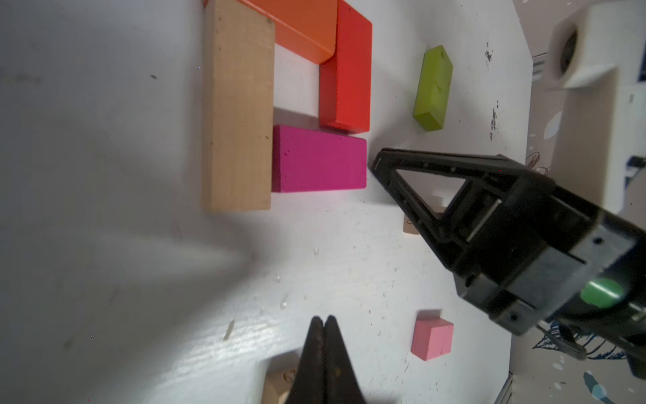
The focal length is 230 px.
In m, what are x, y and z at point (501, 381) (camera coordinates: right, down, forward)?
(0.393, 0.376, 0.493)

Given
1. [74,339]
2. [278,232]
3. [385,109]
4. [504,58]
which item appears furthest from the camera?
[504,58]

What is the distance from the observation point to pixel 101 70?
0.072 m

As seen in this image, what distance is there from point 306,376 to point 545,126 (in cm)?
78.6

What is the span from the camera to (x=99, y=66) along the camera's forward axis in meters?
0.072

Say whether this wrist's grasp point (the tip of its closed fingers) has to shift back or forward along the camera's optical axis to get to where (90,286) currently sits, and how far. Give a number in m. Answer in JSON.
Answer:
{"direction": "back", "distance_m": 0.022}

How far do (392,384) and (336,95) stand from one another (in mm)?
224

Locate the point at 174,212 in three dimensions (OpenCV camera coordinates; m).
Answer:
(-0.057, 0.005, 0.088)

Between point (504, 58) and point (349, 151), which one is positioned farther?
point (504, 58)

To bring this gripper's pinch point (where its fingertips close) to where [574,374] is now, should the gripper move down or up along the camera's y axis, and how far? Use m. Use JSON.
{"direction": "down", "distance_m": 0.306}

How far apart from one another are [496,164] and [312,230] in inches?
4.13

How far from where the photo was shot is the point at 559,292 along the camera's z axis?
9.7cm

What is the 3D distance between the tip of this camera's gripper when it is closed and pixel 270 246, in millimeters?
42

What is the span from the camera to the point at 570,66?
10.3cm

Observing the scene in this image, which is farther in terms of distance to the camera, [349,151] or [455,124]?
[455,124]

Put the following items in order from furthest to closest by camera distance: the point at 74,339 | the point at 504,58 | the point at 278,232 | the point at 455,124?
the point at 504,58
the point at 455,124
the point at 278,232
the point at 74,339

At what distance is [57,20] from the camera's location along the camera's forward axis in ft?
0.217

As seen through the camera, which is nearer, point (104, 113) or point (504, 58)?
point (104, 113)

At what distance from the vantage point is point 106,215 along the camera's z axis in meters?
0.075

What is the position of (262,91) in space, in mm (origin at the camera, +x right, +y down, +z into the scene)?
(-24, -41, 94)

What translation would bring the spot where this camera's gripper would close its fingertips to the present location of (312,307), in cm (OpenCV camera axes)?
(-0.5, 1.1, 3.9)

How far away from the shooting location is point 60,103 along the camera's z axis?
67 millimetres

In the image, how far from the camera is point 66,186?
69 millimetres

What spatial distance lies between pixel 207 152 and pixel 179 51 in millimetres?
37

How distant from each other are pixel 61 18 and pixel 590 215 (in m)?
0.205

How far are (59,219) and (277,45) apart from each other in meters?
0.104

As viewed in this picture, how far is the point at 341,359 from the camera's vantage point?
0.071 m
